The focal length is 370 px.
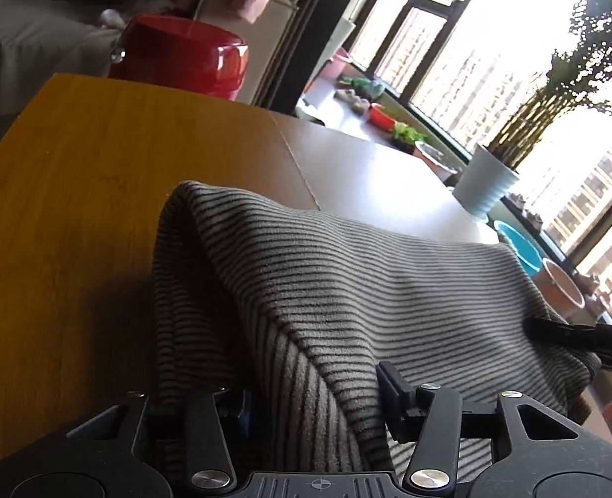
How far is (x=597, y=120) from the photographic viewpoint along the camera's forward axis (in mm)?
1518

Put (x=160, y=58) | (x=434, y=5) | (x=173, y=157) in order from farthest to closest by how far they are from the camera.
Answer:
1. (x=434, y=5)
2. (x=160, y=58)
3. (x=173, y=157)

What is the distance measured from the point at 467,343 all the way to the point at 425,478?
0.139m

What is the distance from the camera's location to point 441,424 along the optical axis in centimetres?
7.6

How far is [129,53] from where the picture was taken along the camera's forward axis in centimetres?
49.0

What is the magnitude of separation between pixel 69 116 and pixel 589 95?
2.183 metres

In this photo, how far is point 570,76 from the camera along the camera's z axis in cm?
148.4

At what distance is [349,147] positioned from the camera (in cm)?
44.9

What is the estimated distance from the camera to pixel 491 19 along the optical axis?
2.166 meters

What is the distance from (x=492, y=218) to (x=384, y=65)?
203.6cm

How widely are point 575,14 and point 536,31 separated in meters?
0.434

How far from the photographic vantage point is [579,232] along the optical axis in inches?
66.32

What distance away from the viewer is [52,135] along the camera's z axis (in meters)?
0.231

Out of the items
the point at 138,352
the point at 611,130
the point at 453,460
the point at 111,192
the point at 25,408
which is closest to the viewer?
the point at 453,460

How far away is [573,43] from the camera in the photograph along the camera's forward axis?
147.9cm

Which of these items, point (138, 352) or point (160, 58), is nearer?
point (138, 352)

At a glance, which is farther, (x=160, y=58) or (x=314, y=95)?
(x=314, y=95)

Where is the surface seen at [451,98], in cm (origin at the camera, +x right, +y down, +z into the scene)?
(111.3, -118.9, 258.1)

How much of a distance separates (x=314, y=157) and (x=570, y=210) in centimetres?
201.2

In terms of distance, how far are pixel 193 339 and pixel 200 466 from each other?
8.1 cm

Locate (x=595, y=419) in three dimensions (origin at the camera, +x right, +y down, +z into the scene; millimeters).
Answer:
(289, 164, 259)

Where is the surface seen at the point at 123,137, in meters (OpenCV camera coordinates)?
(-0.146, -0.091, 0.265)

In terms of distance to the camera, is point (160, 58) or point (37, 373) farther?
point (160, 58)
